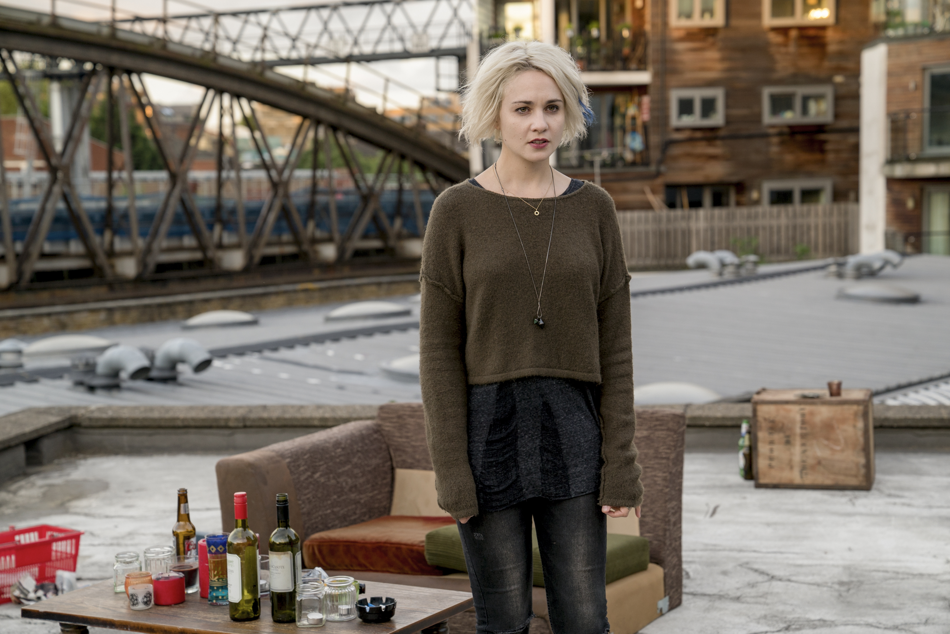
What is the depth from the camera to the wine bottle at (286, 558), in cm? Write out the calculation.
Opposite edges: (282, 493), (286, 623)
Real span across the view ≈ 30.6 cm
Span in the image = √((286 - 282)² + (623 - 493)²) = 130 px
Focal length ≈ 1850 px
Distance = focal length × real span / span in the image = 1850 × 30.6 / 130 = 435.5 cm
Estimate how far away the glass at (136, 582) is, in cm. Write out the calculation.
Opposite edges: (124, 587), (151, 573)
Real span across the view ≈ 7.4 cm
Span in the image = √((151 - 124)² + (587 - 573)²) = 30 px
Distance = focal length × real span / span in the image = 1850 × 7.4 / 30 = 456.3 cm
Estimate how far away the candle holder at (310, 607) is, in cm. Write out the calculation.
Opposite edges: (309, 582), (311, 627)
Real span across the view ≈ 10.4 cm
Span in the image = √((311 - 309)² + (627 - 582)²) = 45 px
Distance = focal length × real span / span in the image = 1850 × 10.4 / 45 = 427.6 cm
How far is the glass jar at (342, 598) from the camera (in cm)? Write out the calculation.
Opposite edges: (340, 575), (340, 621)
Real span across the view ≈ 10.9 cm
Span in the image = 621 - 575 = 46 px
Distance = focal length × real span / span in the image = 1850 × 10.9 / 46 = 438.4 cm
